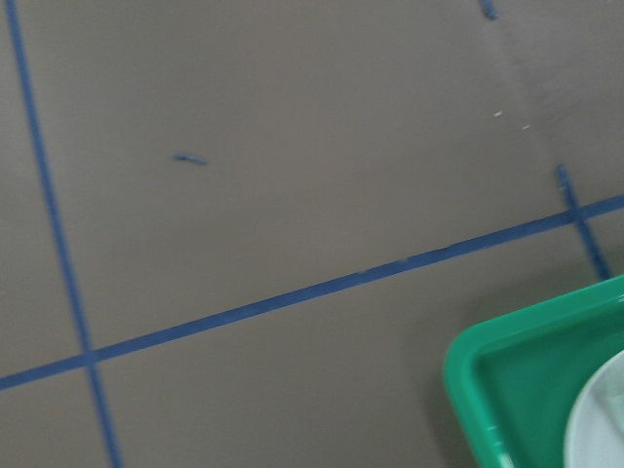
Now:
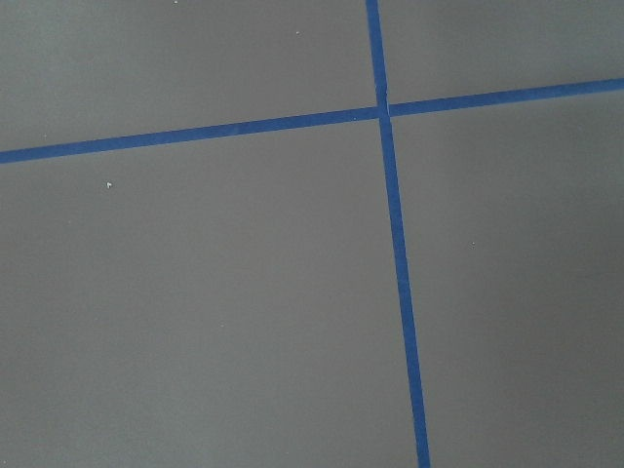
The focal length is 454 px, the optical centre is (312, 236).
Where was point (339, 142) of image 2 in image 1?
[106, 378]
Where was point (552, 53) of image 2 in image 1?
[291, 255]
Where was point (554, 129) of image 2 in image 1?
[305, 332]
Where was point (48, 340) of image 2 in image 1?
out of view
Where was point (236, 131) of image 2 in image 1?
[14, 380]
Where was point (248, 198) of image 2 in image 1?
[30, 446]
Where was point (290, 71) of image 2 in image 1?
[55, 315]
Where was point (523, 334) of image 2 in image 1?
out of view
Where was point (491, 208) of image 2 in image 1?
[257, 424]
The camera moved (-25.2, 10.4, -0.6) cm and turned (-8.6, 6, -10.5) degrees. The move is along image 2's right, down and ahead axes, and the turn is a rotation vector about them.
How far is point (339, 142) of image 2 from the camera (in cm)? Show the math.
Same point in image 1: (106, 378)
Lens distortion: small
With the camera's turn undone = (106, 378) rotated by (8.6, -6, 10.5) degrees = (36, 267)
Shift in x = 36 − 339 = -303 px
Pixels from centre = 36 − 312 = -276 px
Depth = (focal length × move right − pixels from centre × move ahead) / shift = (454 × (-25.2) − (-276) × (-0.6)) / (-303) = (-11440.8 − 165.6) / (-303) = -11606.4 / (-303) = 38.3 cm
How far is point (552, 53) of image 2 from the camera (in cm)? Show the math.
Same point in image 1: (291, 255)
Lens distortion: small
With the camera's turn undone = (291, 255) rotated by (8.6, -6, 10.5) degrees = (246, 178)
Shift in x = 246 − 552 = -306 px
Pixels from centre = 246 − 312 = -66 px
Depth = (focal length × move right − pixels from centre × move ahead) / shift = (454 × (-25.2) − (-66) × (-0.6)) / (-306) = (-11440.8 − 39.6) / (-306) = -11480.4 / (-306) = 37.5 cm
